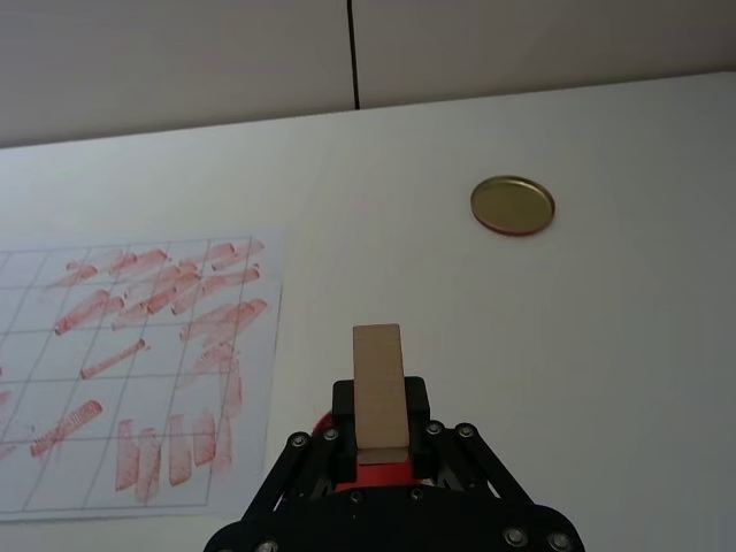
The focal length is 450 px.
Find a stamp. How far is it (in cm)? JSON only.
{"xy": [377, 398], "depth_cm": 15.6}
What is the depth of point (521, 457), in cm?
25.3
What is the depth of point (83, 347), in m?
0.306
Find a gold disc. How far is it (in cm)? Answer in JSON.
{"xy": [513, 205], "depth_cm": 36.9}
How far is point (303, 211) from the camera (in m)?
0.377
